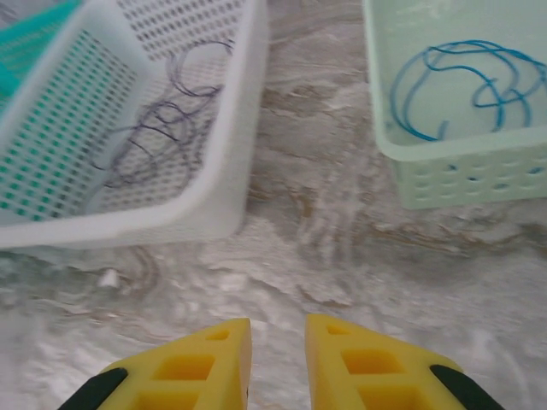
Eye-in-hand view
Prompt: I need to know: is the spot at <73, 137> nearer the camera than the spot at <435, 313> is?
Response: no

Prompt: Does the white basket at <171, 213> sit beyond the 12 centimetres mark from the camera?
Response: yes

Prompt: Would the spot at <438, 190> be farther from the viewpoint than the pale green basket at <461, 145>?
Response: yes

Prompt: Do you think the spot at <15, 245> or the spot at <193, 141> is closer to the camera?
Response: the spot at <15, 245>

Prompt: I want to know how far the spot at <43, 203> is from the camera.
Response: 32.8 centimetres

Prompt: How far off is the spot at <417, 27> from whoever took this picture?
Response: 32.9 centimetres

